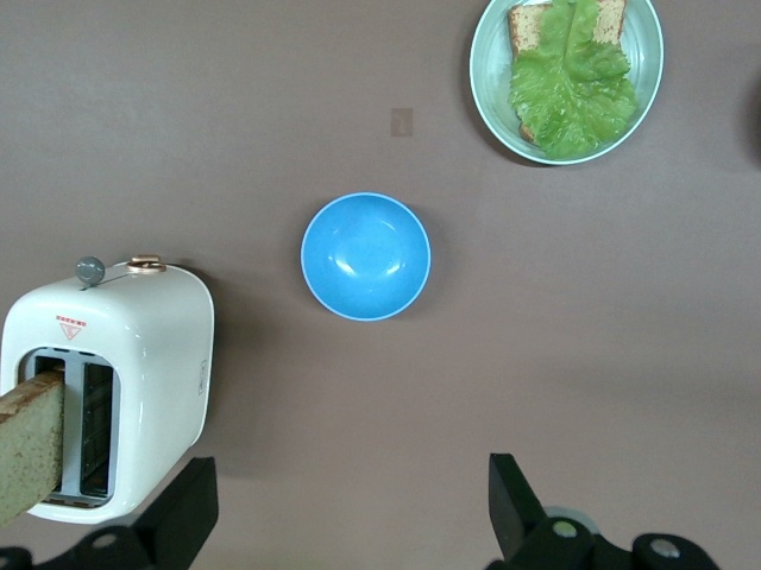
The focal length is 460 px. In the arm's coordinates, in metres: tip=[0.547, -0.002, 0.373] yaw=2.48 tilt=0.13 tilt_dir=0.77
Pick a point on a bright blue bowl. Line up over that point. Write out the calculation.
Bright blue bowl: at (365, 248)
Where the gripper would land: (380, 277)
Gap right in the picture ≈ -0.016 m
Gap up in the picture ≈ 0.032 m
Picture right, in the arm's axes = (cos(yaw), sin(yaw)) = (cos(2.48), sin(2.48)) = (-0.789, 0.614)
Picture up, in the arm's axes = (-sin(yaw), cos(yaw)) = (-0.614, -0.789)
Move = gap right × picture right + gap up × picture up = -0.016 × (-0.789, 0.614) + 0.032 × (-0.614, -0.789) = (-0.007, -0.035) m
Goal = tip + move = (0.547, -0.002) + (-0.007, -0.035) = (0.540, -0.037) m
Length of the move = √((-0.007)² + (-0.035)²) = 0.036 m
Already lined up (within 0.02 m)? 0.036 ≥ 0.02, so no
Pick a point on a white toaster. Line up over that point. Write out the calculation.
White toaster: at (131, 337)
Where the gripper would land: (380, 277)
Gap right in the picture ≈ -0.210 m
Gap up in the picture ≈ -0.023 m
Picture right, in the arm's axes = (cos(yaw), sin(yaw)) = (cos(2.48), sin(2.48)) = (-0.789, 0.614)
Picture up, in the arm's axes = (-sin(yaw), cos(yaw)) = (-0.614, -0.789)
Move = gap right × picture right + gap up × picture up = -0.210 × (-0.789, 0.614) + (-0.023) × (-0.614, -0.789) = (0.180, -0.111) m
Goal = tip + move = (0.547, -0.002) + (0.180, -0.111) = (0.727, -0.113) m
Length of the move = √(0.180² + (-0.111)²) = 0.211 m
Already lined up (within 0.02 m)? 0.211 ≥ 0.02, so no
